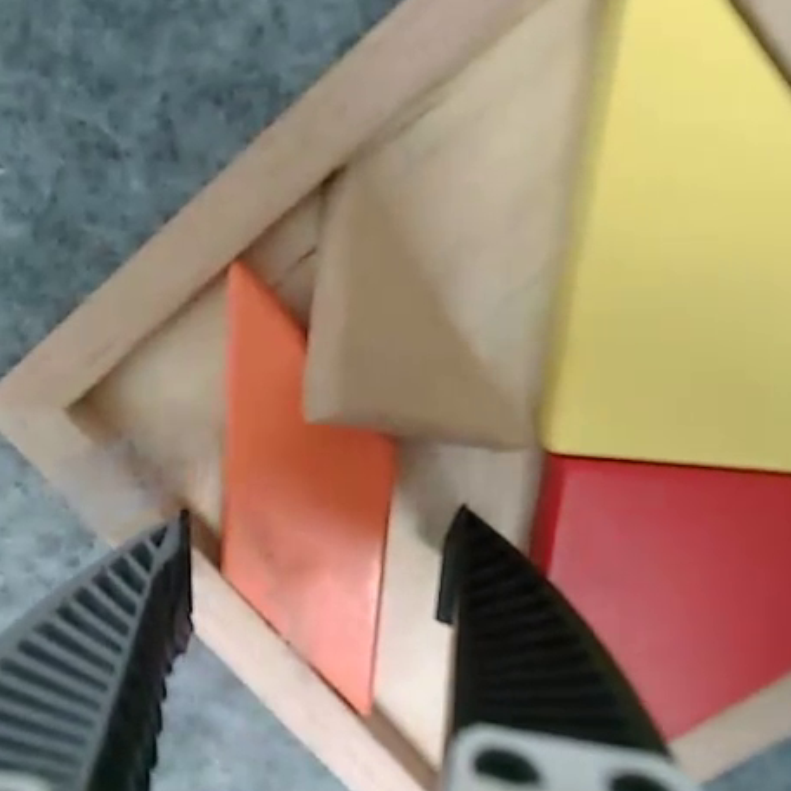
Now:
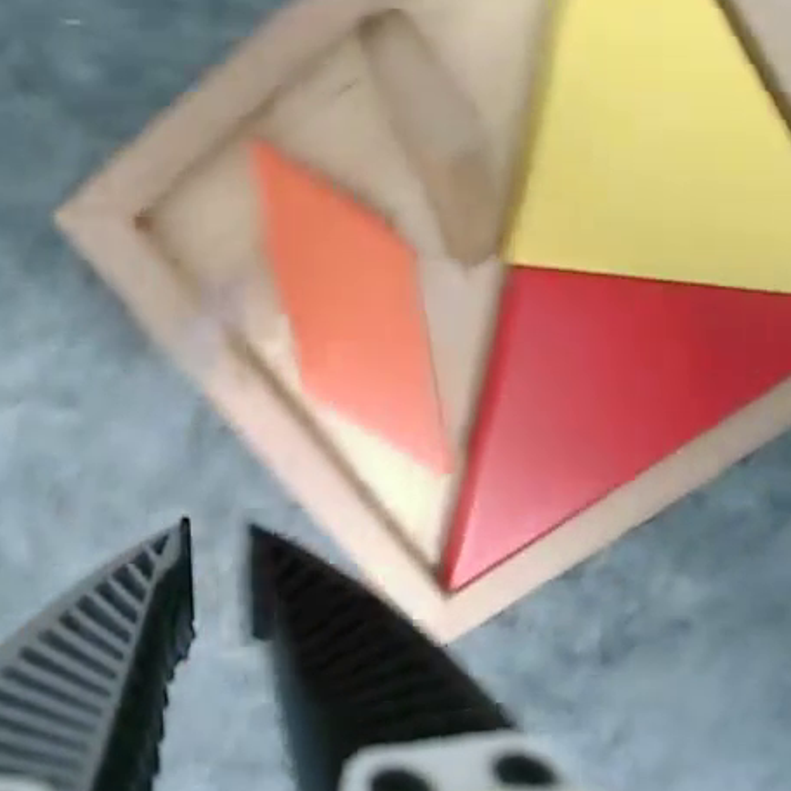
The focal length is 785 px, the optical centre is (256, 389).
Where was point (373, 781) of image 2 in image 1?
on the gripper
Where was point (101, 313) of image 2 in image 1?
[40, 505]
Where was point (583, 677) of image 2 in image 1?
out of view
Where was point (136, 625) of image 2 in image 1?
on the gripper
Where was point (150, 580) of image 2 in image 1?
on the gripper
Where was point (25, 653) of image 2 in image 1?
on the gripper
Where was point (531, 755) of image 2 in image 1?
on the gripper
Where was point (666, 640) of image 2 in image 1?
out of view
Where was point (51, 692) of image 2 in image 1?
on the gripper
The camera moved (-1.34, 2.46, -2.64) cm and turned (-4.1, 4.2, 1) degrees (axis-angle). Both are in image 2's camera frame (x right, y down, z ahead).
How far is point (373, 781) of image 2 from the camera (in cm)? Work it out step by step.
Match in image 1: it moves with the camera, so can't triangulate
Estimated depth ≈ 7.1 cm
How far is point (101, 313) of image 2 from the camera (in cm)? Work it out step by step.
Match in image 1: (40, 505)
Lens distortion: small
Corrected for the turn = (40, 505) rotated by (4.1, -4.2, -1) degrees = (-20, 454)
Parallax in y = 454 − 313 = 141 px
Pixels from centre = 454 − 389 = 65 px
Depth = (focal length × move down − pixels from centre × move ahead) ÷ parallax = (785 × 2.46 − 65 × (-2.64)) ÷ 141 = (1931.1 − (-171.6)) ÷ 141 = 2102.7 ÷ 141 = 14.9 cm
